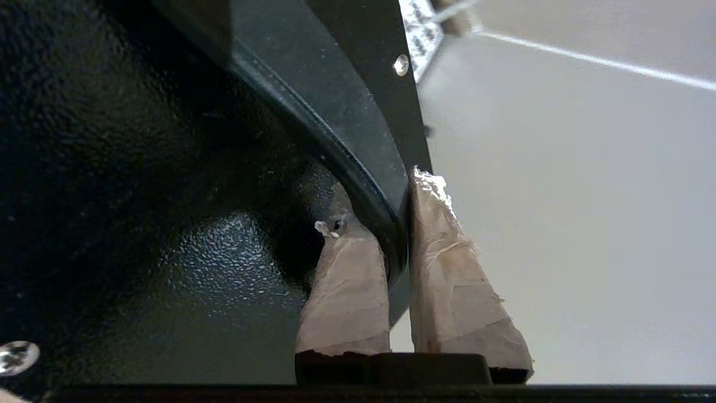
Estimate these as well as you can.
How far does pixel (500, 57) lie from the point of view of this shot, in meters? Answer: 0.425 meters
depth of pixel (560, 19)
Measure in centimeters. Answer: 31.6 centimeters
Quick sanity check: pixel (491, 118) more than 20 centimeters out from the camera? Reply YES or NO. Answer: YES
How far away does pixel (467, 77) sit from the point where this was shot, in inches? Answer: 18.1 inches
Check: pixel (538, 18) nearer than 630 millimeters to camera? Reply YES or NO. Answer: YES
